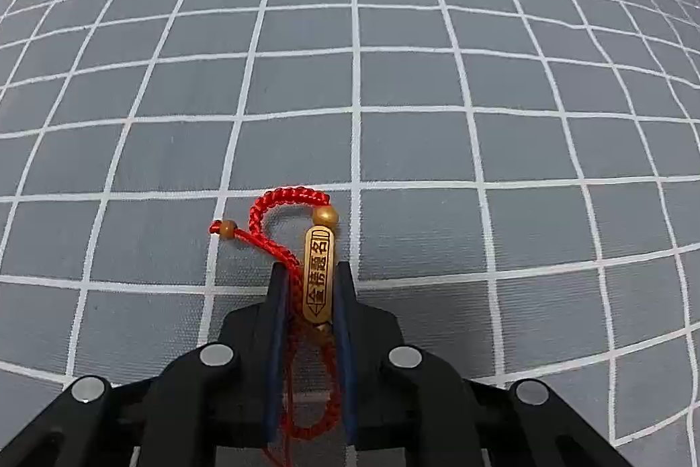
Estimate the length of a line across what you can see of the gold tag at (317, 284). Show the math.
Actual span ≈ 2.8 cm
Edge pixels: (316, 324), (320, 226)
Span in pixels = √((320 - 316)² + (324 - 226)²) = 98 px
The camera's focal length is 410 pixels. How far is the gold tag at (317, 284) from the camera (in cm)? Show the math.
Distance from the camera = focal length · actual span / span in pixels = 410 · 2.8 / 98 = 11.7 cm
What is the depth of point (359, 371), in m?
0.071
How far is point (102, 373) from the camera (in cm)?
11.8
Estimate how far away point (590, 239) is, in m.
0.138
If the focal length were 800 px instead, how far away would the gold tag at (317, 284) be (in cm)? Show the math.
Distance from the camera = focal length · actual span / span in pixels = 800 · 2.8 / 98 = 22.9 cm
